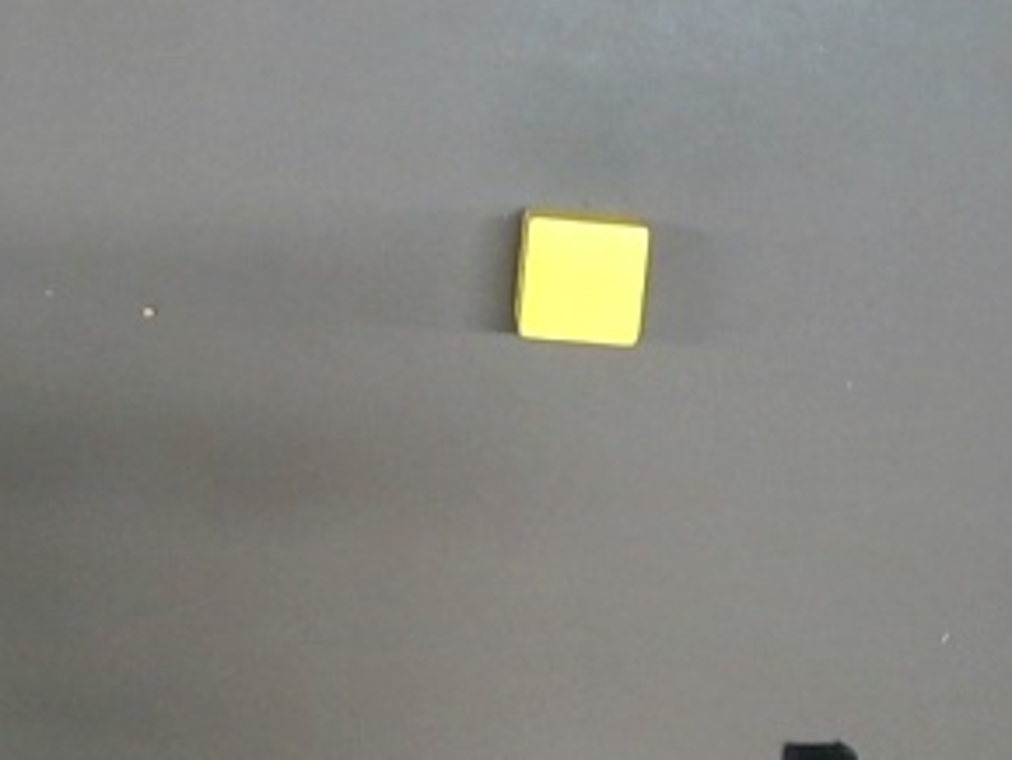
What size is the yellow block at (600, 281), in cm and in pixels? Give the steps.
Actual size ≈ 5.2 cm
Edges: (518, 274), (647, 285)
Size in pixels = √((647 - 518)² + (285 - 274)²) = 129 px
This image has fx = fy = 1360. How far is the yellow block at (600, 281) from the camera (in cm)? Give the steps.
Depth = focal length × actual size / size in pixels = 1360 × 5.2 / 129 = 54.8 cm
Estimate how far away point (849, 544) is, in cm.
61.4
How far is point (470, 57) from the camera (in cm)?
58.6
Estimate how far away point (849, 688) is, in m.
0.623
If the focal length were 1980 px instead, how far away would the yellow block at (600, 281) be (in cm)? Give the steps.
Depth = focal length × actual size / size in pixels = 1980 × 5.2 / 129 = 79.8 cm
